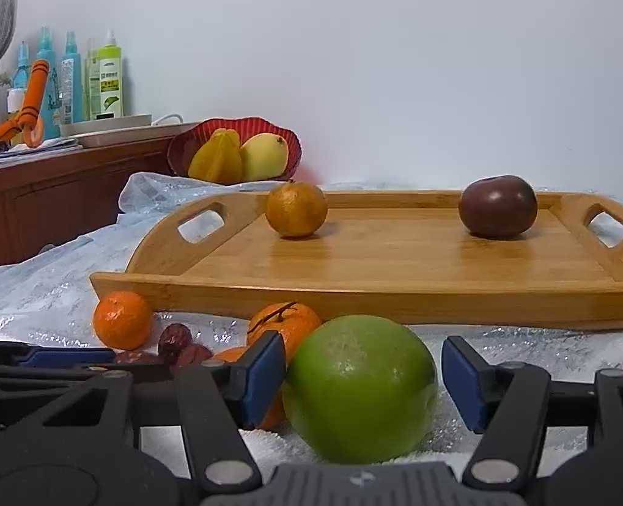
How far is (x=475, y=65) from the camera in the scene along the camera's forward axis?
698 mm

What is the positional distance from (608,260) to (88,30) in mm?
1127

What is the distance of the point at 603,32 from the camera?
60.2cm

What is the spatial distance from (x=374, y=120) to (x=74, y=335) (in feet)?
2.133

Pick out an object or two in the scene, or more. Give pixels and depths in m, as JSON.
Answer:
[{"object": "green fruit", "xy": [361, 397], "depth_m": 0.126}, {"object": "wooden tray", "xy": [400, 295], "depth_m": 0.228}]

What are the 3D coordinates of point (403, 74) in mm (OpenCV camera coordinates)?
(156, -312, 741)

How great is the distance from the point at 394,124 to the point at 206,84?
38.8 cm

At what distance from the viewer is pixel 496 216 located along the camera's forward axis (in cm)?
33.1

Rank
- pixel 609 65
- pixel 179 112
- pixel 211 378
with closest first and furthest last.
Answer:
pixel 211 378 < pixel 609 65 < pixel 179 112

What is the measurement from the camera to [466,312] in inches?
8.77

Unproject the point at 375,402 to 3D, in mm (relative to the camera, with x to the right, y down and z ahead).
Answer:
(18, 43, 126)

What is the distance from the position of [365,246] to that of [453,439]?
0.696 ft

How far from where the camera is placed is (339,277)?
0.301m

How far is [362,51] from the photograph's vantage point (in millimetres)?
751

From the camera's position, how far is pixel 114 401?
3.19 inches

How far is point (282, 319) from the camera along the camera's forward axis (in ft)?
0.718

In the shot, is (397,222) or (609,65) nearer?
(397,222)

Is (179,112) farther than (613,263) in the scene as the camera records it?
Yes
